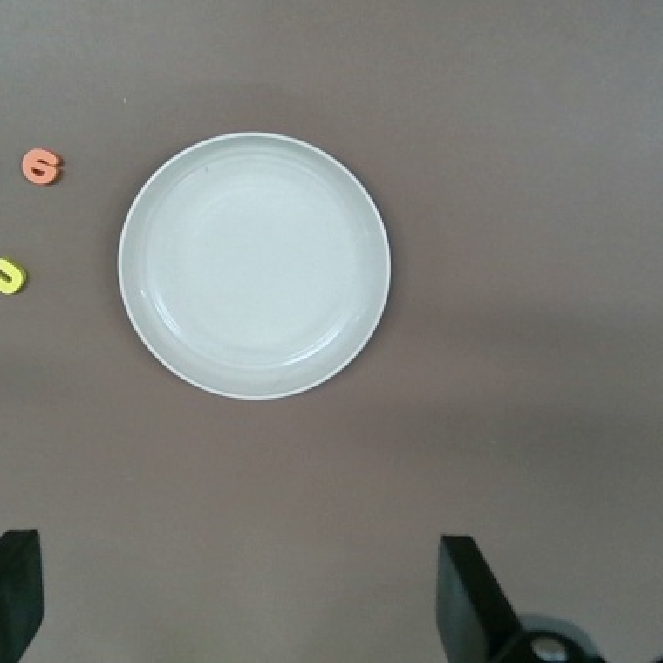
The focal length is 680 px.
Do you know how wide the empty beige plate @ <253, 264> is? Tell me briefly. 7.9 inches
What is the depth value of the empty beige plate @ <253, 264>? Answer in a sentence. The camera is 20.3 inches from the empty beige plate @ <253, 264>.
